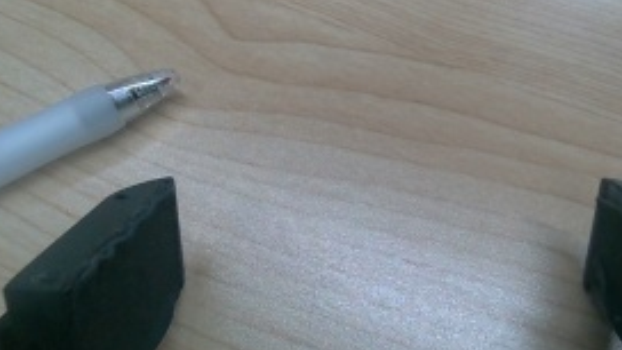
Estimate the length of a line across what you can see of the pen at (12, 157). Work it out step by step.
True size ≈ 1.2 cm
Endpoints: (0, 128), (21, 176)
Size in the image = √((21 − 0)² + (176 − 128)²) = 52 px
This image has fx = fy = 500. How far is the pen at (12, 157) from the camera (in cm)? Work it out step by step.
Distance = focal length × true size ÷ size in the image = 500 × 1.2 ÷ 52 = 11.5 cm
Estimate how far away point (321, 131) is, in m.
0.119
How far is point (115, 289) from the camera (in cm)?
6.6
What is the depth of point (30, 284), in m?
0.058
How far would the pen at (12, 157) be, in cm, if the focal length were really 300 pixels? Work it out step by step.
Distance = focal length × true size ÷ size in the image = 300 × 1.2 ÷ 52 = 6.9 cm
